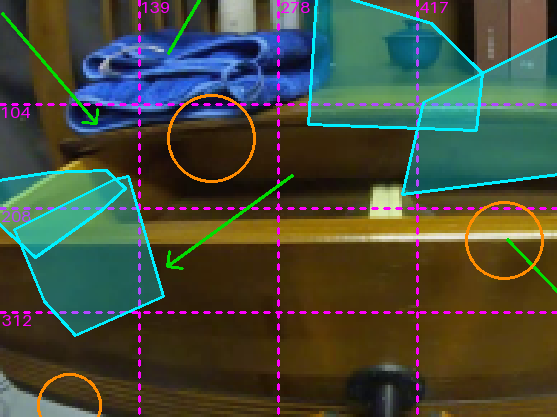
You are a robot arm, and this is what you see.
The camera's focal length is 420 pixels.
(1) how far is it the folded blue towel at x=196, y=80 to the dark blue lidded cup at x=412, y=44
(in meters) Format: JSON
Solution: {"answer_m": 0.267}
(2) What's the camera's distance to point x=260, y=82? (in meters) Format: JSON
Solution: {"answer_m": 0.254}
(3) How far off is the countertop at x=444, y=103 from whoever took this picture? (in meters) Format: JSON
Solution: {"answer_m": 0.250}
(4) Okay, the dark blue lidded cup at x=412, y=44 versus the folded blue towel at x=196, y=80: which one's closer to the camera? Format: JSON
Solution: {"answer": "folded blue towel"}
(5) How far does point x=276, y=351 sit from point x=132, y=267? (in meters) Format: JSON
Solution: {"answer_m": 0.060}
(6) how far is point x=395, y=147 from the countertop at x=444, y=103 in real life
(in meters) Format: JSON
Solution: {"answer_m": 0.128}
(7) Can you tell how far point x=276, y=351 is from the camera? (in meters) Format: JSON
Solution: {"answer_m": 0.138}
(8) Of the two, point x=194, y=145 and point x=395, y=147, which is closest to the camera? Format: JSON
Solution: {"answer": "point x=395, y=147"}
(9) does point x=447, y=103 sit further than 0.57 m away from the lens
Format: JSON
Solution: {"answer": false}
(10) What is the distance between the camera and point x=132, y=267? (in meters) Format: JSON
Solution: {"answer_m": 0.142}
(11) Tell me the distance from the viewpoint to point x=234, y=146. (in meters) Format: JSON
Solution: {"answer_m": 0.424}
